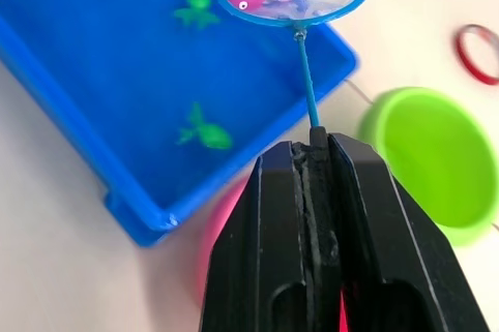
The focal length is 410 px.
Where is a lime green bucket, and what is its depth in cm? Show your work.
Pixel: (436, 149)
Edge pixels: (386, 94), (494, 218)
Size in pixels = sqrt((494 - 386)^2 + (218 - 94)^2) = 164 px
True size ≈ 12.4 cm
Distance = focal length * true size / size in pixels = 410 * 12.4 / 164 = 31.0 cm
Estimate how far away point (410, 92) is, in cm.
31.6
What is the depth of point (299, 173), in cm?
7.7
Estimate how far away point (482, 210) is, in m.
0.311
